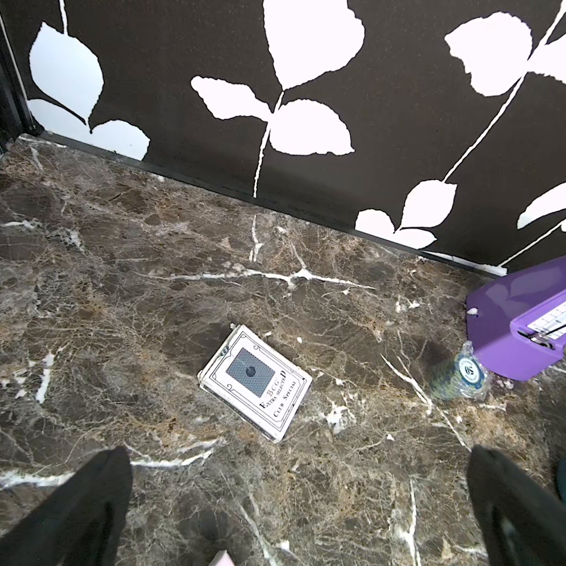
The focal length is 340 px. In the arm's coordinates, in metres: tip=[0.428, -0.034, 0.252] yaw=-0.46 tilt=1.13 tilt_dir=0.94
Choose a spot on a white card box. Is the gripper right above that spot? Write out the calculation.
White card box: at (249, 376)
Where the gripper would land: (205, 514)
Offset right in the picture: about 0.020 m
Offset up in the picture: about 0.101 m
Picture right, in the arm's axes = (cos(yaw), sin(yaw)) = (cos(-0.46), sin(-0.46)) = (0.896, -0.444)
Picture up, in the arm's axes = (-sin(yaw), cos(yaw)) = (0.444, 0.896)
Move = offset right * picture right + offset up * picture up = 0.020 * (0.896, -0.444) + 0.101 * (0.444, 0.896) = (0.063, 0.082) m
New position = tip + move = (0.428, -0.034) + (0.063, 0.082) = (0.491, 0.048) m
Distance to move = sqrt(0.063^2 + 0.082^2) = 0.103 m
Lined up (within 0.02 m)? 0.103 >= 0.02, so no
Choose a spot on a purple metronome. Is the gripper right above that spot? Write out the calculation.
Purple metronome: at (533, 309)
Where the gripper would land: (205, 514)
Offset right in the picture: about 0.336 m
Offset up in the picture: about 0.189 m
Picture right, in the arm's axes = (cos(yaw), sin(yaw)) = (cos(-0.46), sin(-0.46)) = (0.896, -0.444)
Picture up, in the arm's axes = (-sin(yaw), cos(yaw)) = (0.444, 0.896)
Move = offset right * picture right + offset up * picture up = 0.336 * (0.896, -0.444) + 0.189 * (0.444, 0.896) = (0.385, 0.020) m
New position = tip + move = (0.428, -0.034) + (0.385, 0.020) = (0.813, -0.014) m
Distance to move = sqrt(0.385^2 + 0.020^2) = 0.386 m
Lined up (within 0.02 m)? 0.386 >= 0.02, so no
